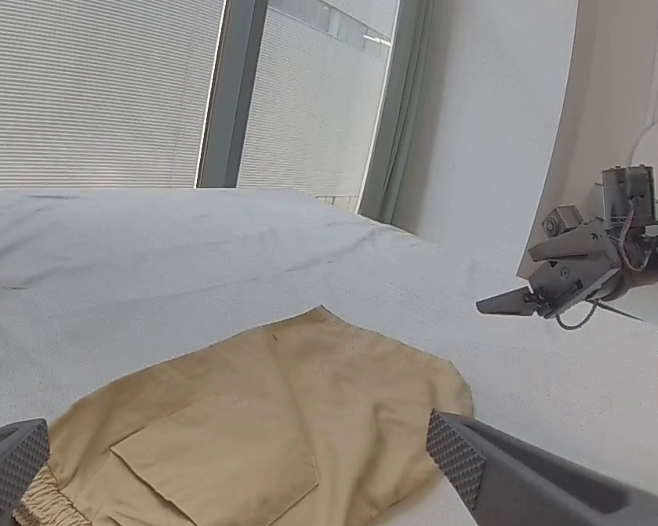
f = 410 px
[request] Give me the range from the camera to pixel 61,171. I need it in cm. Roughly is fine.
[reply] 107 centimeters
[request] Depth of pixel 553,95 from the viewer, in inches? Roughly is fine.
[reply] 70 inches
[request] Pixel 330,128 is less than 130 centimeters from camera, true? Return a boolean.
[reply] False
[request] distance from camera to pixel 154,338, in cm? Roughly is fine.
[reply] 46 centimeters
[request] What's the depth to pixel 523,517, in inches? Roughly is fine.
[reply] 3 inches
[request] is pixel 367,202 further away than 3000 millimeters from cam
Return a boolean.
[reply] False
